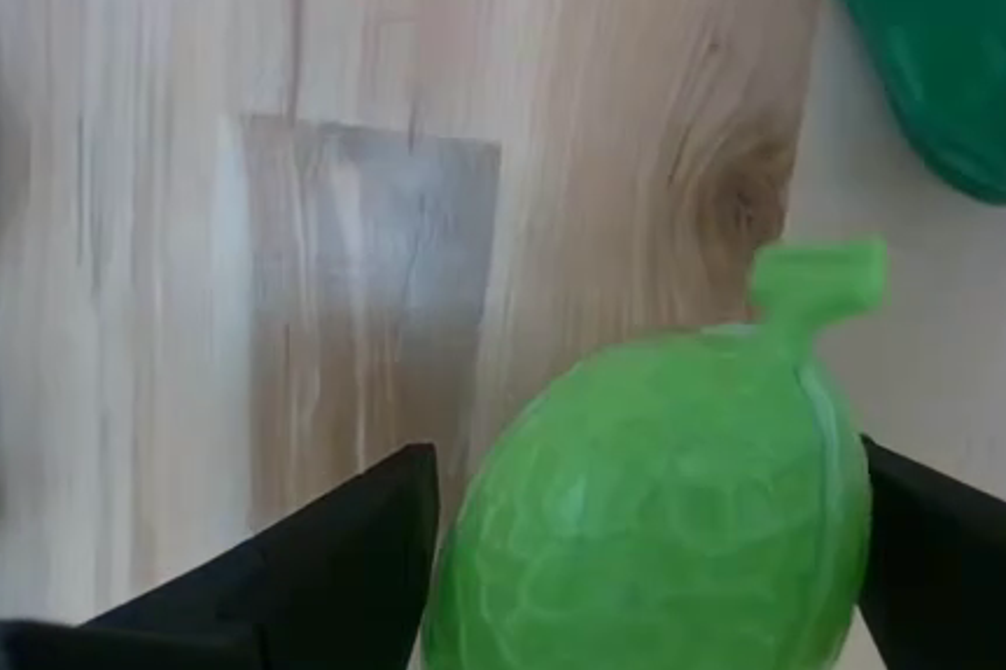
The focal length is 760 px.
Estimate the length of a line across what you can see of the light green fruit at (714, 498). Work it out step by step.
Actual size ≈ 4.7 cm
Endpoints: (467, 498), (869, 498)
Apparent size = 869 − 467 = 402 px
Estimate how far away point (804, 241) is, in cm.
11.5
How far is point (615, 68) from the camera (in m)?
0.112
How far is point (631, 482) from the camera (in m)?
0.080
